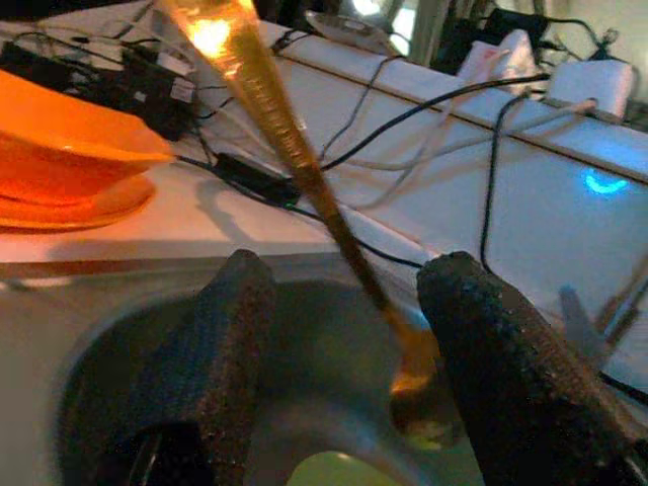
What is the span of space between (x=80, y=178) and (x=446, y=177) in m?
0.38

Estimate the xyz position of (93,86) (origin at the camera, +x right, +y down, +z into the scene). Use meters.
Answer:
(-0.370, -0.245, 0.653)

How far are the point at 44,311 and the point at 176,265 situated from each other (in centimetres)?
10.2

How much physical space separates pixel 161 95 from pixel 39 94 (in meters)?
0.33

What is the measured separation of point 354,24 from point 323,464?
1.621ft

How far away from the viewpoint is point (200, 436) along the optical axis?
5.6 cm

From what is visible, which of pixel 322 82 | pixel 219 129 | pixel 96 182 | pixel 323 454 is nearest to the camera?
pixel 96 182

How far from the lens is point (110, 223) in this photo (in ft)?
0.93

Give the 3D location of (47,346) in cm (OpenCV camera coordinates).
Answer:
(-11.6, 4.5, 16.9)

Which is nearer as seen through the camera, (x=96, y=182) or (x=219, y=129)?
(x=96, y=182)

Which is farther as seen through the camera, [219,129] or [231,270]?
[219,129]

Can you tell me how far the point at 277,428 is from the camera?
1.326 ft

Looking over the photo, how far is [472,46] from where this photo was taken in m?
0.53

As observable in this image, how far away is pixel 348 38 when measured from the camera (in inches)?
20.73

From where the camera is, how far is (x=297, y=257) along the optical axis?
411 millimetres

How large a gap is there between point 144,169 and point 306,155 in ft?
0.74

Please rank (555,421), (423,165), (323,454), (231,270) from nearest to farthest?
(555,421)
(231,270)
(323,454)
(423,165)

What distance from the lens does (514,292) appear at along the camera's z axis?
78 mm

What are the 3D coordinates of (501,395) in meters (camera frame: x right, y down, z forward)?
(0.030, 0.026, 0.068)

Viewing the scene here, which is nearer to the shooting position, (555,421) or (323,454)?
(555,421)

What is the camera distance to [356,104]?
0.55 metres

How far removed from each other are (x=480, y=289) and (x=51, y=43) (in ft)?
2.81

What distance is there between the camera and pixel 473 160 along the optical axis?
1.518ft
